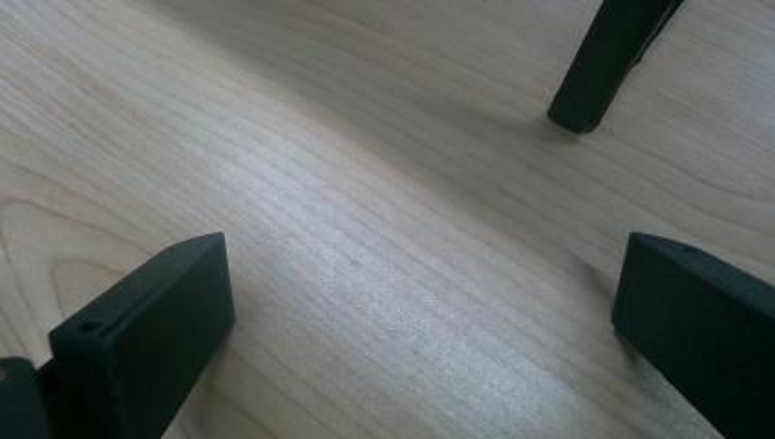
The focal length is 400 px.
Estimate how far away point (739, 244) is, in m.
0.144
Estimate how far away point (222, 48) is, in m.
0.185
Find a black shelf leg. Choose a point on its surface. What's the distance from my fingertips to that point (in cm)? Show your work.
Where the fingertips would meet: at (418, 242), depth ≈ 11.2 cm
Black shelf leg: at (604, 63), depth ≈ 13.6 cm
Forward = object depth − fingertip depth = 13.6 − 11.2 = 2.4 cm
Right of the fingertips ≈ 6.6 cm
Down from the fingertips ≈ -6.0 cm
Total distance = √(forward² + right² + down²) = √(2.4² + 6.6² + (-6.0)²) = 9.2 cm
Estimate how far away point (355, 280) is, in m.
0.133
